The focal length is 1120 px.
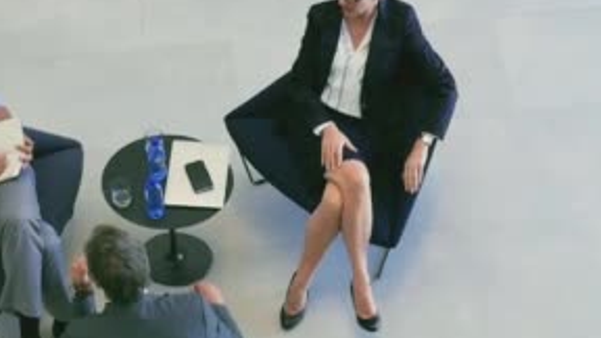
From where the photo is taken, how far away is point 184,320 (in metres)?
2.87

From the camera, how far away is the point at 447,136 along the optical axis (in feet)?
14.9

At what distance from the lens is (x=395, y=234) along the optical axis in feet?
12.5

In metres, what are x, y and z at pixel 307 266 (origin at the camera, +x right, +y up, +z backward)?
(0.03, -0.34, -3.92)

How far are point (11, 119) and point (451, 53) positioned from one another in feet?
6.38

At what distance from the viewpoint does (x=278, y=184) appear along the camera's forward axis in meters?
3.97

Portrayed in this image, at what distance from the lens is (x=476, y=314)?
403 centimetres

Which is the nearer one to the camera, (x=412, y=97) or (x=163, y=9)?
(x=412, y=97)

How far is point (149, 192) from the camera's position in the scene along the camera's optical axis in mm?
3699

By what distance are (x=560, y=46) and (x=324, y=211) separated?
63.7 inches

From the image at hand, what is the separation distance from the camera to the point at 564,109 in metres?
4.64

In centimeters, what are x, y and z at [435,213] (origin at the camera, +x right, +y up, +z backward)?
(51, -17, -433)

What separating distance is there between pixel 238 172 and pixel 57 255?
1.02 meters

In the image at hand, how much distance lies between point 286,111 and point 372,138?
321mm

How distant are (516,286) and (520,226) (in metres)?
0.28

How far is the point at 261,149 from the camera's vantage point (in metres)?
4.03

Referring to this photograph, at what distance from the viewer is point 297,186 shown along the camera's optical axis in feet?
12.9

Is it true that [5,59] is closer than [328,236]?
No

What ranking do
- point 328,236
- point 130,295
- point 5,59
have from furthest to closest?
point 5,59 → point 328,236 → point 130,295

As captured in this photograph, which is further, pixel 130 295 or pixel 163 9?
pixel 163 9

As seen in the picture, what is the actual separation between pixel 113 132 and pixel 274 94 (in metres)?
0.82

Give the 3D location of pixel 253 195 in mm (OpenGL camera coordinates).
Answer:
(-186, -103, -4399)

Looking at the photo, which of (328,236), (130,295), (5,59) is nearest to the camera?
(130,295)
